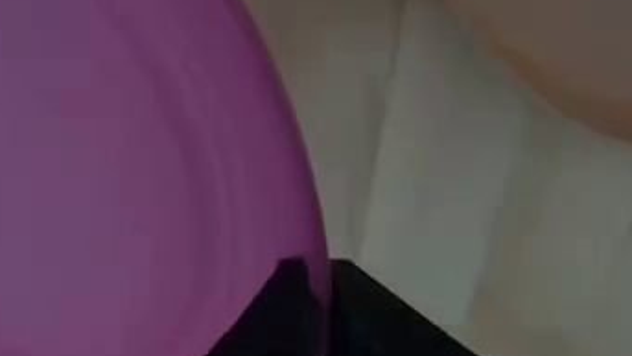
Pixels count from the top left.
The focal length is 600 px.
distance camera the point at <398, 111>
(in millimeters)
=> 194
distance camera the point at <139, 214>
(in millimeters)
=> 149
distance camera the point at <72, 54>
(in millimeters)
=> 146
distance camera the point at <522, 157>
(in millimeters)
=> 202
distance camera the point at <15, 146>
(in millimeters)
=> 155
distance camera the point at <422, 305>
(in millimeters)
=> 231
